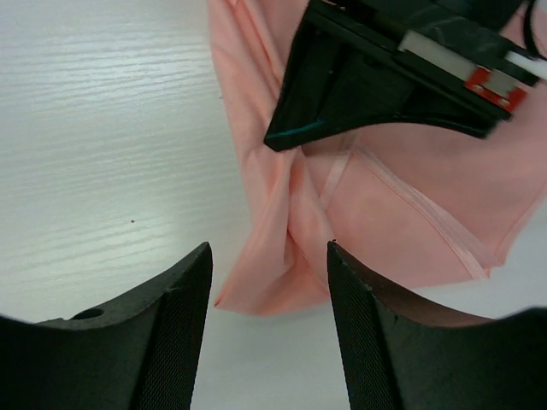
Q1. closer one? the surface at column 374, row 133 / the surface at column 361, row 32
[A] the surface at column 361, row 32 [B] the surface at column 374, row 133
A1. [A] the surface at column 361, row 32

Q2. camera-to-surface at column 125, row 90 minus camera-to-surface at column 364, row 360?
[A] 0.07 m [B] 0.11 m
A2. [B] 0.11 m

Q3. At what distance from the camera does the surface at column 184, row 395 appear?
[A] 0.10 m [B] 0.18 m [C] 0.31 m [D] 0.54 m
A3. [A] 0.10 m

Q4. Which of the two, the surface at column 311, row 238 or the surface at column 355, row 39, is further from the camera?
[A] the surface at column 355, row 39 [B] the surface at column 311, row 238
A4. [B] the surface at column 311, row 238

